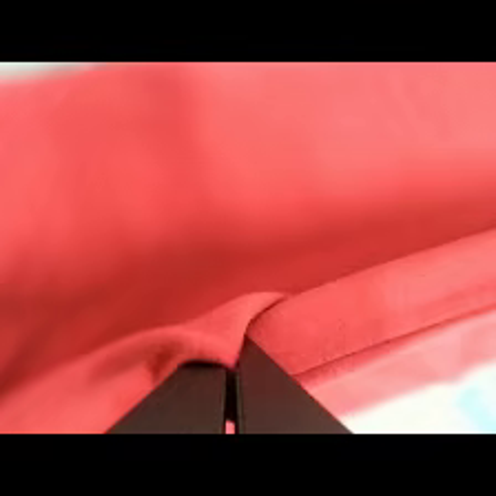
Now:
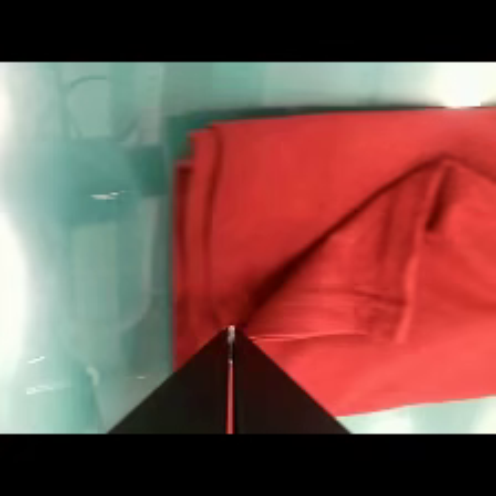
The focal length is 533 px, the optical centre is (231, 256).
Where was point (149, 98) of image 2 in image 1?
out of view
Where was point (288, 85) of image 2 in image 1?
out of view
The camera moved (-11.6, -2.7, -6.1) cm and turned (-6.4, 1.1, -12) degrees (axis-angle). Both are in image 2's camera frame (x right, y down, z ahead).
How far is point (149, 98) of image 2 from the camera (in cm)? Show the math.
Match in image 1: out of view, so can't triangulate
Estimated depth: about 22.3 cm
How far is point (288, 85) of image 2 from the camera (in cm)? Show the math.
Match in image 1: out of view, so can't triangulate
Estimated depth: about 23.8 cm
